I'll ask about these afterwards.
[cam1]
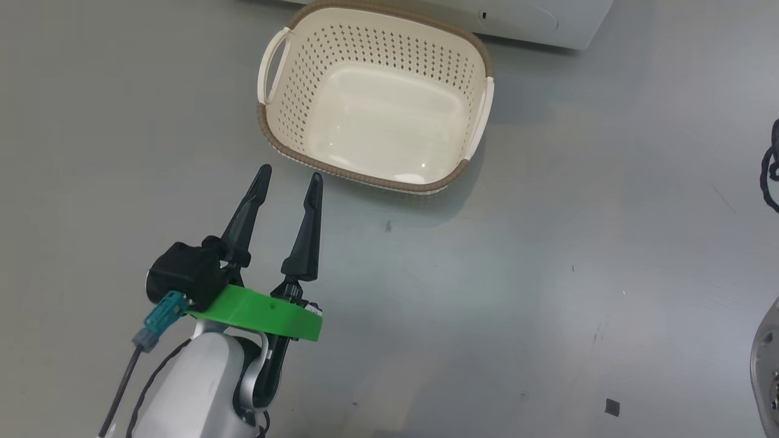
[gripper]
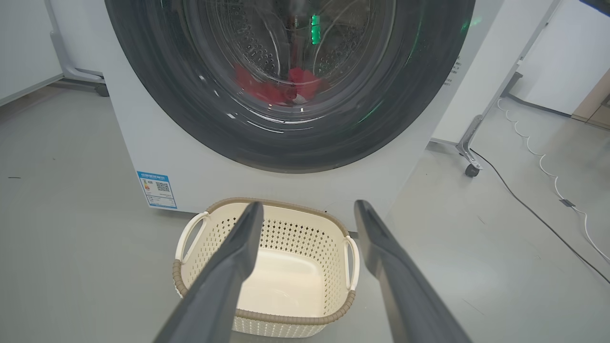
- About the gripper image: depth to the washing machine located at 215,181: 492 mm
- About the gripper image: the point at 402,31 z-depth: 318 mm
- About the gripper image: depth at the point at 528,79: 2244 mm
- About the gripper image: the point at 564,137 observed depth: 1805 mm
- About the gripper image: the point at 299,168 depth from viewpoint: 431 mm
